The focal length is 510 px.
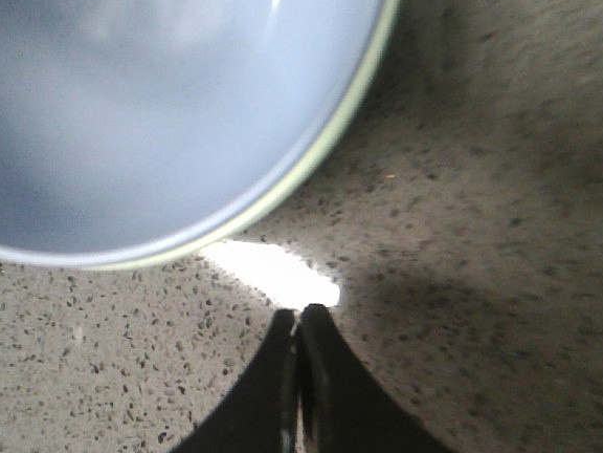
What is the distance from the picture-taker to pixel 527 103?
146mm

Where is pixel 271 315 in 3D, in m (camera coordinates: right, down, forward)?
(-0.010, 0.028, 0.166)

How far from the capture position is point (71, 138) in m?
0.145

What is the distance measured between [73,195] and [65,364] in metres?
0.082

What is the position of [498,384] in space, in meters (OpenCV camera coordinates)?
(0.056, 0.044, 0.149)

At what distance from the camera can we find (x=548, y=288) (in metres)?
0.146

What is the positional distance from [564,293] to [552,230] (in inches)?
0.69

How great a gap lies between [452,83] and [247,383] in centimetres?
10.9

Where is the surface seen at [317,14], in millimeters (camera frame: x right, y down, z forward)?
(4, -53, 128)

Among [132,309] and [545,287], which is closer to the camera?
[545,287]

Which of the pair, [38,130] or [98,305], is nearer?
[38,130]

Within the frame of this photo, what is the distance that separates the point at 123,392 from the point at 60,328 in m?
0.033

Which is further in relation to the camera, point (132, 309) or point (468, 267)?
point (132, 309)

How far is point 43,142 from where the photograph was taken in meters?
0.141

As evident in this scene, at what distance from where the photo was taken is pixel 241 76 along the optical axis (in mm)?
154

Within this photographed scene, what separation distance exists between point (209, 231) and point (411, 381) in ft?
0.270

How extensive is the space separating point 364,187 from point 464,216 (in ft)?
0.099

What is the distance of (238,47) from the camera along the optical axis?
15.8 cm

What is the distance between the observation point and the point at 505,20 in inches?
5.79

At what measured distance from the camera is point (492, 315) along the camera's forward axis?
14.9cm

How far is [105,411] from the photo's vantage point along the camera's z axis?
18.1 centimetres
